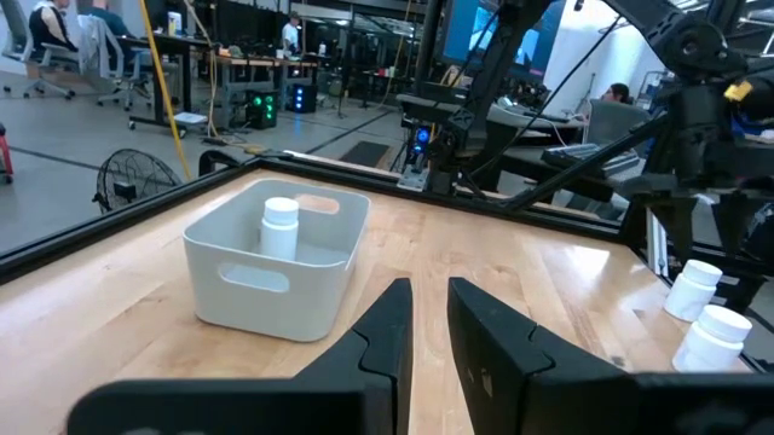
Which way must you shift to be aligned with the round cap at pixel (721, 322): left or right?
Right.
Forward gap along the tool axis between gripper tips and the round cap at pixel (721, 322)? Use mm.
213 millimetres.
